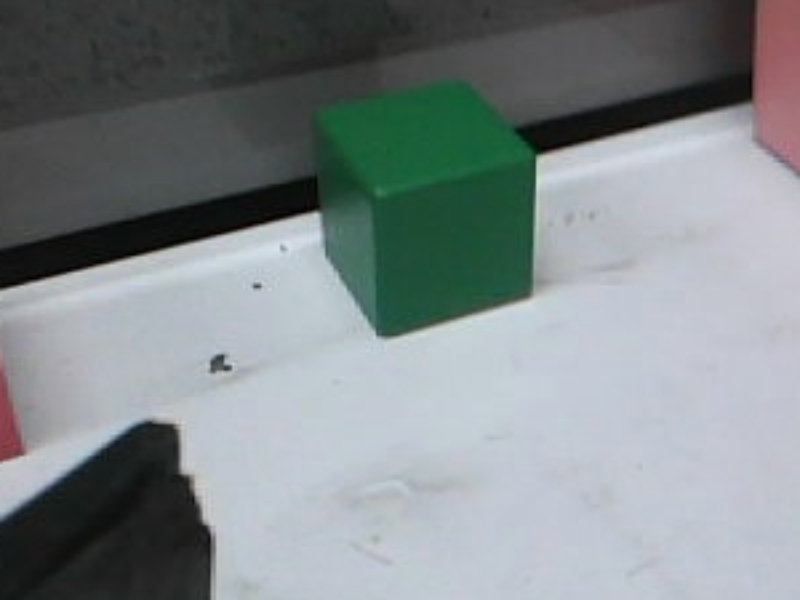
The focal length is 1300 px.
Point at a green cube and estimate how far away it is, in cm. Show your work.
Position in the image: (425, 169)
Edge pixels: (406, 90), (451, 315)
Size in the image = sqrt((451 - 406)**2 + (315 - 90)**2) = 229 px
Physical size ~ 6.7 cm
Depth = focal length * physical size / size in the image = 1300 * 6.7 / 229 = 38.0 cm
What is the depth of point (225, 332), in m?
0.368
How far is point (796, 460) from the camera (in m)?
0.335
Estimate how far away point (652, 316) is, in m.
0.382
